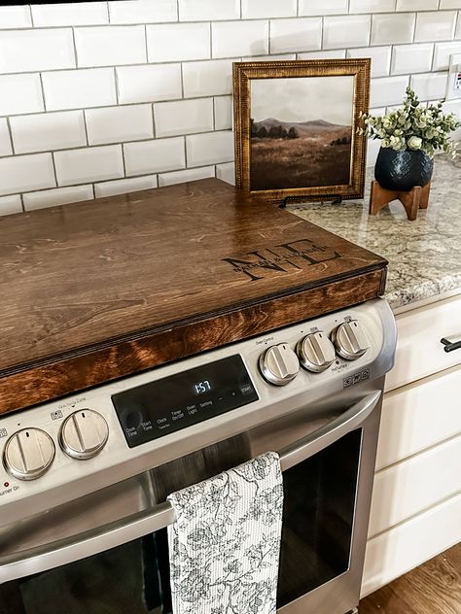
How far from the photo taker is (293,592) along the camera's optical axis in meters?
1.14

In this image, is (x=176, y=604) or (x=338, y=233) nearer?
(x=176, y=604)

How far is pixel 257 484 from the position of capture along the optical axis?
888 mm

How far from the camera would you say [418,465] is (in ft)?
4.28

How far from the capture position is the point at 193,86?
140cm

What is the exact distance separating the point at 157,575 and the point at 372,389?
44 centimetres

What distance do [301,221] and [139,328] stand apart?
0.46 m

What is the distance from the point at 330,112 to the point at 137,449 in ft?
3.07

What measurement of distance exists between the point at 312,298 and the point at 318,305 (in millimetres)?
19

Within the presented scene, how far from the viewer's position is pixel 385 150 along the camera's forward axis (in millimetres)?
1363

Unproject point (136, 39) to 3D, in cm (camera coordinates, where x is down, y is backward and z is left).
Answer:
(-55, -130, 19)

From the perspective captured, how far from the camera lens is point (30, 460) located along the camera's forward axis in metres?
0.72

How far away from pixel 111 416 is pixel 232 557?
1.00ft

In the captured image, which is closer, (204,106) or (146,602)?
(146,602)

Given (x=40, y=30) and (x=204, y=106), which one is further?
(x=204, y=106)

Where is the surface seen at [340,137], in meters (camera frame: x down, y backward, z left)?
(-0.38, -1.43, -0.25)

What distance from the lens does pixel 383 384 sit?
1.05 m

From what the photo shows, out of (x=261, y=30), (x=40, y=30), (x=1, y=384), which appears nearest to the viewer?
(x=1, y=384)

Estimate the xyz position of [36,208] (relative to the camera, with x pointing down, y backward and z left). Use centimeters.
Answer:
(-21, -133, 41)

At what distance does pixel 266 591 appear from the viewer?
100cm

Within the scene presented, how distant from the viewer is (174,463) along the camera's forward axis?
854 millimetres

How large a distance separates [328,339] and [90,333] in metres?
0.35

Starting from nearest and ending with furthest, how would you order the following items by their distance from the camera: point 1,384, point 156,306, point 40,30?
point 1,384 < point 156,306 < point 40,30
